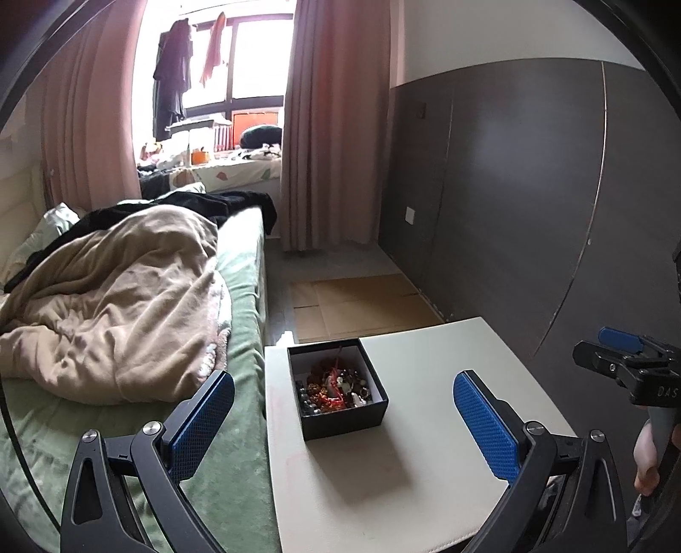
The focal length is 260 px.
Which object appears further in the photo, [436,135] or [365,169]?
[365,169]

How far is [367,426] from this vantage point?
0.304 metres

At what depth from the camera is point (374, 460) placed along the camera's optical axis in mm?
268

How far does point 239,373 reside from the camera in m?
0.377

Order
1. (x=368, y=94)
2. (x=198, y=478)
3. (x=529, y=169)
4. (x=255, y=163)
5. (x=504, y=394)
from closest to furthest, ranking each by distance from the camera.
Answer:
(x=198, y=478)
(x=504, y=394)
(x=529, y=169)
(x=368, y=94)
(x=255, y=163)

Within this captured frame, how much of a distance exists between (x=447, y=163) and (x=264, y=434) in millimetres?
1208

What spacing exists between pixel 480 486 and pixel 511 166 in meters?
0.908

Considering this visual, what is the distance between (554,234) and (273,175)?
5.040 feet

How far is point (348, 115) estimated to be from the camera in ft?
4.331

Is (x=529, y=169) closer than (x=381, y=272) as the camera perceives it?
Yes

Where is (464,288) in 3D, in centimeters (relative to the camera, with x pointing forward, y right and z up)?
(103.7, 52.5, 3.3)

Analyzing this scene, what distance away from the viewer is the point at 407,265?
1.530m

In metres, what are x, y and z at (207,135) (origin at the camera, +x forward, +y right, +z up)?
(1.759, -1.184, 1.413)

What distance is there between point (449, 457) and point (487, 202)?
2.925 feet

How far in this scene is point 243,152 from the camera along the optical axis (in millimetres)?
1529

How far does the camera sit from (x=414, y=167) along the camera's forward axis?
1.288 meters

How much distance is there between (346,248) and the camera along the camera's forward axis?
1880 millimetres

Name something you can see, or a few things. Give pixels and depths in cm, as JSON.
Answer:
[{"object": "white table", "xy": [426, 468], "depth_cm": 25.7}, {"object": "beige blanket", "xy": [119, 306], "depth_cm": 37.1}, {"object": "black open box", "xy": [341, 419], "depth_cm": 27.7}, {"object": "dark wall panel", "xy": [532, 192], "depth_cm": 61.9}, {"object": "bed", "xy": [128, 340], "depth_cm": 29.6}]
